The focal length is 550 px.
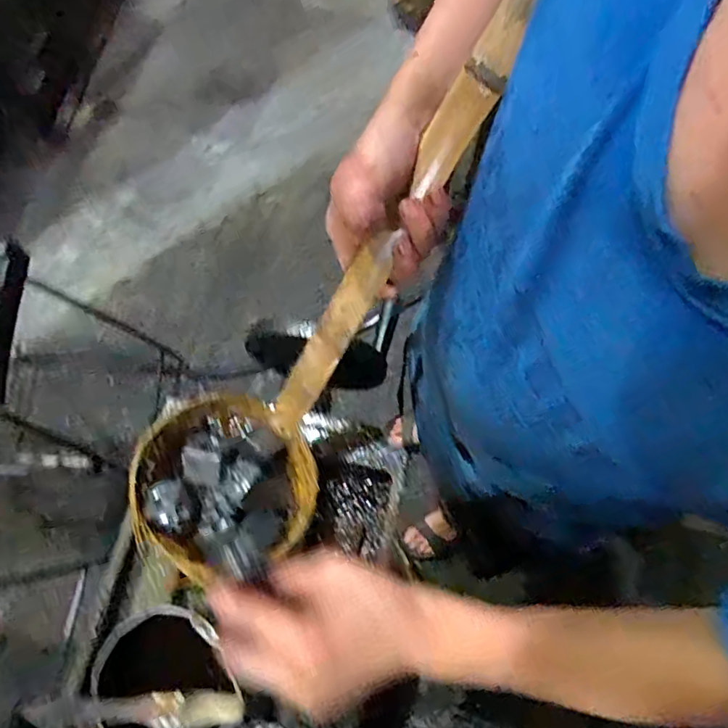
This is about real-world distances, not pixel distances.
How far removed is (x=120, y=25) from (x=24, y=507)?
1.630m

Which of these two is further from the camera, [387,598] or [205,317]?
[205,317]

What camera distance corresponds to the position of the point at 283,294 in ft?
5.235

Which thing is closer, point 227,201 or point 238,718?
point 238,718

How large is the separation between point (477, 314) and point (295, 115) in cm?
167.2

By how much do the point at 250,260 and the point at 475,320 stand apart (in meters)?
1.333

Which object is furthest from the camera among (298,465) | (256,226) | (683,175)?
(256,226)

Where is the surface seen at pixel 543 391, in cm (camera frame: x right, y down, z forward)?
(10.8, 1.7, 33.0)

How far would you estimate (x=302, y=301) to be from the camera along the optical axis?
1607 mm

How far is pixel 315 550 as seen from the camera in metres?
0.346

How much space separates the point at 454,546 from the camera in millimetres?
498

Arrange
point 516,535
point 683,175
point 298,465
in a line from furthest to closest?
point 516,535
point 298,465
point 683,175

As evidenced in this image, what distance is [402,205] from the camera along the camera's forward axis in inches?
13.96

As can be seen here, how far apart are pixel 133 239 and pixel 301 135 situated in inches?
25.34

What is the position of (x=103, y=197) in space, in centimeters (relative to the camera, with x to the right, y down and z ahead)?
(-75.4, -47.9, 164.1)

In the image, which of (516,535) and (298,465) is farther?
(516,535)

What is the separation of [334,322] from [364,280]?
3.9cm

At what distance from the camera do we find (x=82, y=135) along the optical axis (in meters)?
1.806

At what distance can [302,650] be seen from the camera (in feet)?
0.992

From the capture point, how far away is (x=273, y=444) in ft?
1.503

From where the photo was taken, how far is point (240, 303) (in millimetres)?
1564

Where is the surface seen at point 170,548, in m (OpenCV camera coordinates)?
(-0.144, 0.138, 0.413)

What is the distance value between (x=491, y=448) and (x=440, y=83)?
275 millimetres
